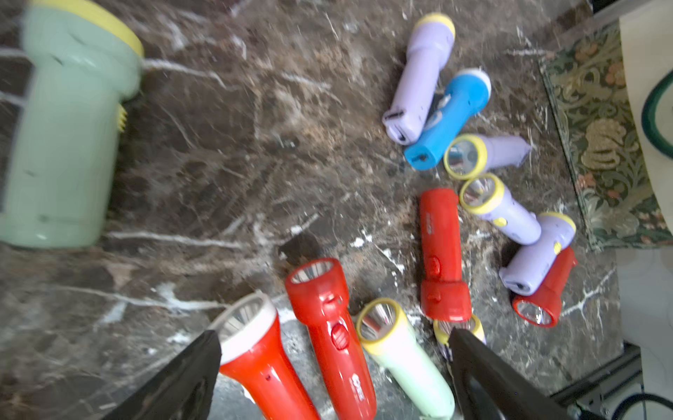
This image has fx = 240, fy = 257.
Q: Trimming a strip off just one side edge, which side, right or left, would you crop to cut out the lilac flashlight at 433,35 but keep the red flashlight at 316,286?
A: right
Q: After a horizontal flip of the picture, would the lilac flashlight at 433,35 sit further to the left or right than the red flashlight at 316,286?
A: left
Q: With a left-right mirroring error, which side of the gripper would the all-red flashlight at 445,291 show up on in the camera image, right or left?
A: left
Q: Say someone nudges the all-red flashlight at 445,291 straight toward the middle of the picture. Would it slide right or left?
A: left
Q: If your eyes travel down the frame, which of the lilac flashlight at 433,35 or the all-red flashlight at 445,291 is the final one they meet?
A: the all-red flashlight
